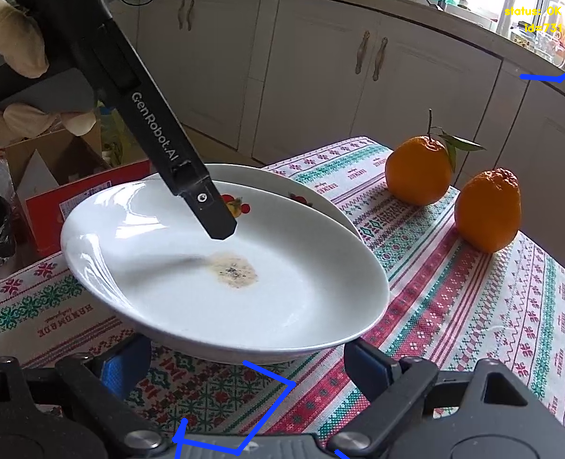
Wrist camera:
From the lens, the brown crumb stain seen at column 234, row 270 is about 177 mm away.
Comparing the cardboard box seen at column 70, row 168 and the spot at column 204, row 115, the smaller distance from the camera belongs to the cardboard box seen at column 70, row 168.
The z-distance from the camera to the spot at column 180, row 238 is 187 mm.
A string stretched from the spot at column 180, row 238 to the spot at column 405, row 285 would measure 189 mm.
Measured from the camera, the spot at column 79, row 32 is 116 mm away.
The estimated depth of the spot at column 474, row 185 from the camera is 339 mm.
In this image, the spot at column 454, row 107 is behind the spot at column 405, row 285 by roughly 589 mm.
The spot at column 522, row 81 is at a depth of 713 mm.
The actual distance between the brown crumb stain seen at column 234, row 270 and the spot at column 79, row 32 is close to 138 mm.
